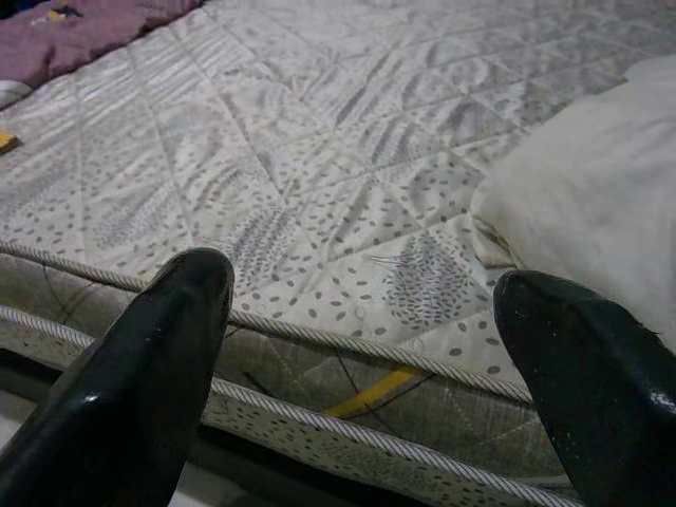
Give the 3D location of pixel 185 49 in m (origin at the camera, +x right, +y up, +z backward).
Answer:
(-0.284, 0.371, -0.771)

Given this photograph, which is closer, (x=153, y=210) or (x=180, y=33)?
(x=153, y=210)

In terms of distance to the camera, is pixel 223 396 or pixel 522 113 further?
pixel 522 113

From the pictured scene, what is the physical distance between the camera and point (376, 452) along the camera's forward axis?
13.03 inches

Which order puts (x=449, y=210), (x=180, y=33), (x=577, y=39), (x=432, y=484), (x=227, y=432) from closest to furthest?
(x=432, y=484) < (x=449, y=210) < (x=227, y=432) < (x=577, y=39) < (x=180, y=33)

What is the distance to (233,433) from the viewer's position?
44.2 cm

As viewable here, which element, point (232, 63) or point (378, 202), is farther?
point (232, 63)

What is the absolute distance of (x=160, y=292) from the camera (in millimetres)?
76

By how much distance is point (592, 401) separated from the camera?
0.07 meters

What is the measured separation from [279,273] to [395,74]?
1.289 feet

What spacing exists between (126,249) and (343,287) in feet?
0.70

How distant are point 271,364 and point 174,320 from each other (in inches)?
10.63

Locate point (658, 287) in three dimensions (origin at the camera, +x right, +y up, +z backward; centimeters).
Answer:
(16.8, -1.9, -22.3)

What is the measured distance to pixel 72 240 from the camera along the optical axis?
1.358 ft

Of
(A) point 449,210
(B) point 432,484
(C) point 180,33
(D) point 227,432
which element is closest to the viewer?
(B) point 432,484

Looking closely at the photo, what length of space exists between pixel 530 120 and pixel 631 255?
310 mm

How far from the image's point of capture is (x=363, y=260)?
1.176ft

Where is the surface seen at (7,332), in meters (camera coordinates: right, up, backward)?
(-0.391, -0.093, -0.496)

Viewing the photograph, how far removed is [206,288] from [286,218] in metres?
0.33

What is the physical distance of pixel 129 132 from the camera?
55.9 cm

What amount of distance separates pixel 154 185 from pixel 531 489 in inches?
17.49

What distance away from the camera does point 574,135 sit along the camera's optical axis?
28.4 cm

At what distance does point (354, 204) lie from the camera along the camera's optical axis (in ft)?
1.34
